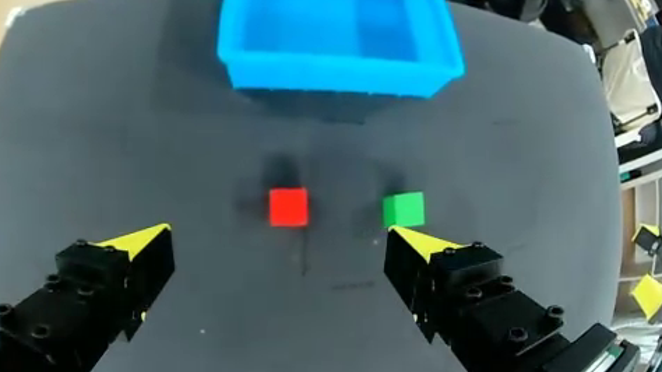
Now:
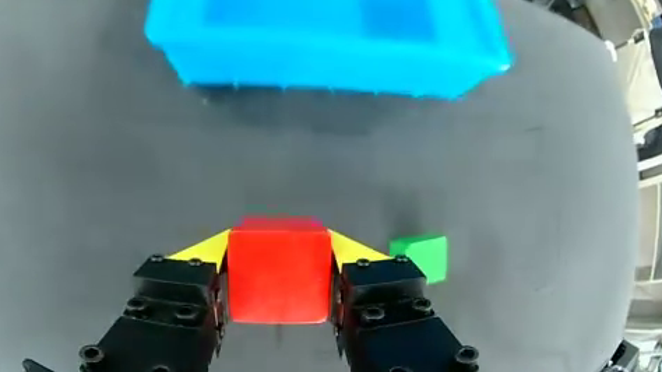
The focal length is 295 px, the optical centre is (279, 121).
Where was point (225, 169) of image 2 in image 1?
[264, 148]
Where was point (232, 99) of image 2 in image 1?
[267, 99]
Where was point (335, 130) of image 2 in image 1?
[341, 121]
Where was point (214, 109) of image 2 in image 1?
[254, 107]
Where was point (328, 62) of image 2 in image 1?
[335, 73]
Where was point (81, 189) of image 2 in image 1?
[152, 166]
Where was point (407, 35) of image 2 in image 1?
[393, 52]
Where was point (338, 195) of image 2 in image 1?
[344, 166]
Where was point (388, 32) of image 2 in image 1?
[379, 50]
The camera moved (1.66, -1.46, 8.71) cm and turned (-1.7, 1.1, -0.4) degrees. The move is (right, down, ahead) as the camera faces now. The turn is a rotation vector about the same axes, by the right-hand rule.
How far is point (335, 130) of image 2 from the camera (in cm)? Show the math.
Same point in image 1: (341, 121)
Lens distortion: small
Corrected for the turn = (341, 121) rotated by (1.7, -1.1, 0.4) degrees = (335, 113)
Disparity in y = 113 - 130 = -17 px
Pixels from centre = 113 - 121 = -8 px
Depth = (focal length · move down - pixels from centre · move ahead) / disparity = (295 · (-1.46) - (-8) · 8.71) / (-17) = (-430.7 - (-69.68)) / (-17) = -361.02 / (-17) = 21.2 cm
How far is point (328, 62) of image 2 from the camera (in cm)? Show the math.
Same point in image 1: (335, 73)
Lens distortion: small
Corrected for the turn = (335, 73) rotated by (1.7, -1.1, 0.4) degrees = (330, 65)
Disparity in y = 65 - 62 = 3 px, too small to triangulate
Estimated depth ≈ 17.1 cm
